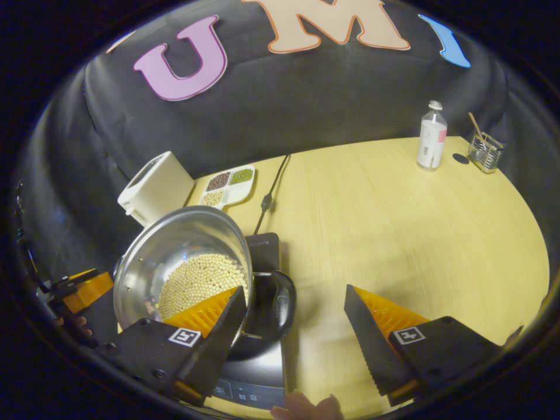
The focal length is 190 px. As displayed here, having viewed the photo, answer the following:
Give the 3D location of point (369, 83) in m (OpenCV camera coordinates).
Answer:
(0.212, -0.365, 0.324)

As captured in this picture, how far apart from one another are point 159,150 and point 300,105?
45.8 centimetres

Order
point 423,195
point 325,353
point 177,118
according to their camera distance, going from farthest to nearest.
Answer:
point 177,118, point 423,195, point 325,353

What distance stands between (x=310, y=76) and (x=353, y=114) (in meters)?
0.164

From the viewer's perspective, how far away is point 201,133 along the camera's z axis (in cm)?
46.0

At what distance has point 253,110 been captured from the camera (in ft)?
1.377

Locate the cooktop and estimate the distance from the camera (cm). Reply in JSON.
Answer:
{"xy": [262, 256], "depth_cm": 26.4}

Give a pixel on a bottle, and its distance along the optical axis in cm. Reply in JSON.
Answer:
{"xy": [431, 143], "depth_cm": 27.8}

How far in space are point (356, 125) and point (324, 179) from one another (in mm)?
218

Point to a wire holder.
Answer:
(482, 151)

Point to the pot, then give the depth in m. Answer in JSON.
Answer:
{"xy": [172, 244], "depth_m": 0.292}

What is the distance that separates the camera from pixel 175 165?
1.558ft

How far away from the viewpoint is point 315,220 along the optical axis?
350mm

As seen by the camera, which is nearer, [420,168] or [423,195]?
[423,195]

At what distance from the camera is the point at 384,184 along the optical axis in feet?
1.163

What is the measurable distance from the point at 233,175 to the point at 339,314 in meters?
0.460

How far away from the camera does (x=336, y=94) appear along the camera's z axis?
370 millimetres

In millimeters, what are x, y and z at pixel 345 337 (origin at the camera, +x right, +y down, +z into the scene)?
(86, 201, 191)

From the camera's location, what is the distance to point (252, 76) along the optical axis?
0.337 metres

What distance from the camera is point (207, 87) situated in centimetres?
34.5

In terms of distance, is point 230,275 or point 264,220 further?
point 264,220
